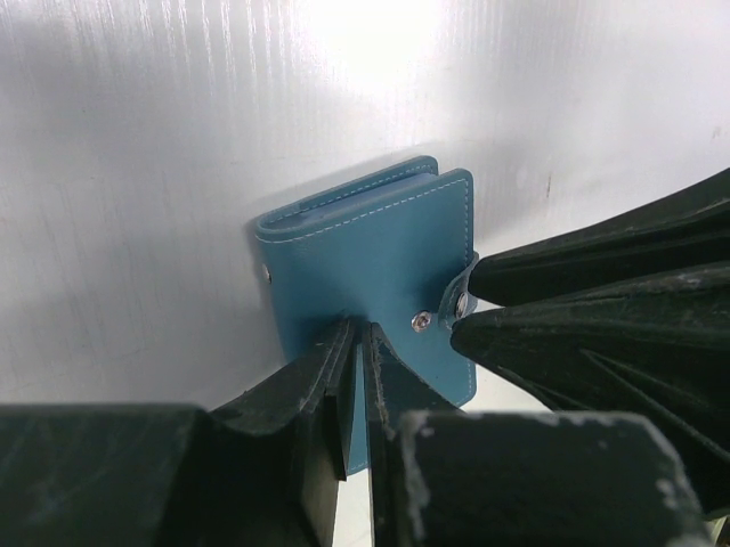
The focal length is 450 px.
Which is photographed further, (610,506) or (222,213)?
(222,213)

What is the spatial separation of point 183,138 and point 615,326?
4.63 inches

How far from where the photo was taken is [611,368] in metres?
0.115

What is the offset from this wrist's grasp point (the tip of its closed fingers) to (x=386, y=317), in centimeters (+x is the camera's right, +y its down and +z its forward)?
(1.2, -0.2, 1.2)

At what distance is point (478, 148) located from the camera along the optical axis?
183mm

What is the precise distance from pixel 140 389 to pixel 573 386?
0.124m

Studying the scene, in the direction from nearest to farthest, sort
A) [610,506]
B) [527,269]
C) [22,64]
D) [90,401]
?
1. [610,506]
2. [22,64]
3. [90,401]
4. [527,269]

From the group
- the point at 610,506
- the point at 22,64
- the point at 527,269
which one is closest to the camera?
the point at 610,506

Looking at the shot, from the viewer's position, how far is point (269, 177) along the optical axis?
132 millimetres

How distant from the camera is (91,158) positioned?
103mm

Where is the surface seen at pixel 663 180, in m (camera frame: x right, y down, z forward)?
(0.215, -0.070, 0.315)

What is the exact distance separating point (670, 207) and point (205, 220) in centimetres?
13.0

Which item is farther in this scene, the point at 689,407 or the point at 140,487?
the point at 689,407

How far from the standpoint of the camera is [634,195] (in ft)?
0.960

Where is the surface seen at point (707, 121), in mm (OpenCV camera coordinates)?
(261, -119, 332)

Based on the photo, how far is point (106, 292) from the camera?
0.115 meters

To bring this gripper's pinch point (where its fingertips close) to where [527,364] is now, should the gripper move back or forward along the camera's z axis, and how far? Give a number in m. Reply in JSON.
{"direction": "back", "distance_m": 0.020}

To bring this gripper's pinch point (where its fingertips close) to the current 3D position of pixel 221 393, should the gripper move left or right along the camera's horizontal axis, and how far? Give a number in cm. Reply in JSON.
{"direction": "left", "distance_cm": 4.2}

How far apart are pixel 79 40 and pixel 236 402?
8.5 centimetres

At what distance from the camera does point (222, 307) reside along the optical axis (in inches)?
5.35

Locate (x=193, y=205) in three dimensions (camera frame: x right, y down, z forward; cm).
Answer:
(-4.7, -2.0, 12.1)

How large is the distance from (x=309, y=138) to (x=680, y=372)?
117 mm

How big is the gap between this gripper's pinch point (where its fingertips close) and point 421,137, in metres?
0.073

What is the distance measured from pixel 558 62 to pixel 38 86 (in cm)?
19.7

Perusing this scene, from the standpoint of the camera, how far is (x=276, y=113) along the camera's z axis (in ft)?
0.417

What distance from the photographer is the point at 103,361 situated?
12.0 cm
